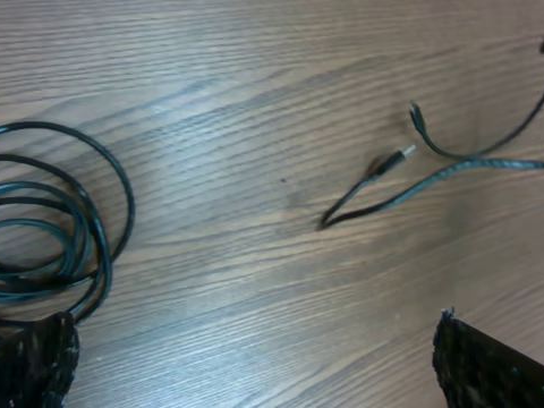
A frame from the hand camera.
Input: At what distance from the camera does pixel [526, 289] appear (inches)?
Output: 17.6 inches
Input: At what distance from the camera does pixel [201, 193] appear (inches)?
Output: 12.2 inches
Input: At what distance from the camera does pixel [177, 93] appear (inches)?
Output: 11.7 inches
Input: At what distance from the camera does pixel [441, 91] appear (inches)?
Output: 15.1 inches
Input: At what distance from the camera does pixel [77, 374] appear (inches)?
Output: 11.3 inches
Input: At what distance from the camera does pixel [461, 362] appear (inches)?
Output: 3.3 inches
